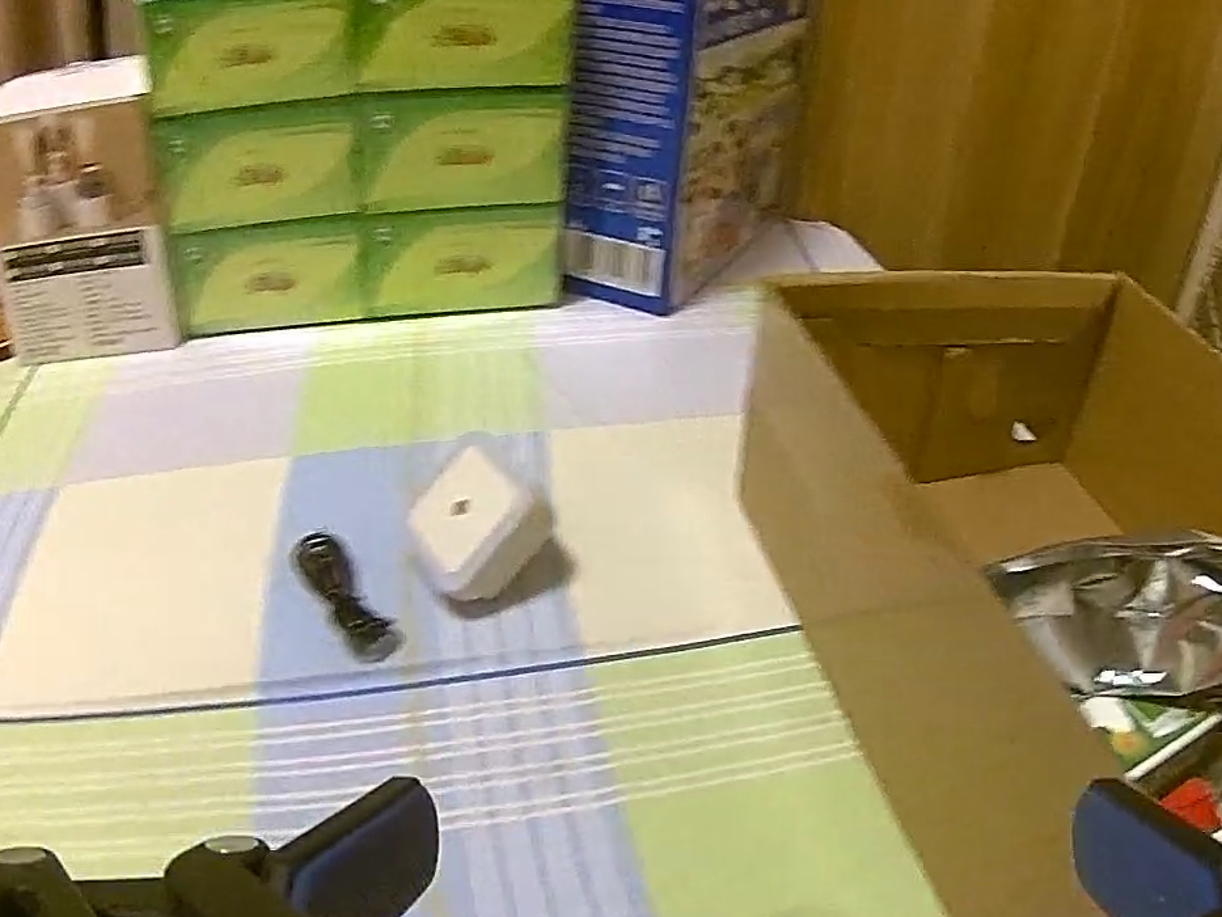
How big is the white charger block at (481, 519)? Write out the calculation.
Actual size ≈ 6.2 cm
Opposite edges: (429, 585), (516, 477)
Apparent size = sqrt((516 - 429)^2 + (585 - 477)^2) = 139 px
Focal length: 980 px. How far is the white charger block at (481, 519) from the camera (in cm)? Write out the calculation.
Depth = focal length * actual size / apparent size = 980 * 6.2 / 139 = 43.7 cm
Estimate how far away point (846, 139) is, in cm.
77.2
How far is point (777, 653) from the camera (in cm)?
43.6
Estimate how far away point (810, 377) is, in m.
0.389
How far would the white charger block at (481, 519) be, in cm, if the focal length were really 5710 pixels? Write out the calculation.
Depth = focal length * actual size / apparent size = 5710 * 6.2 / 139 = 254.7 cm
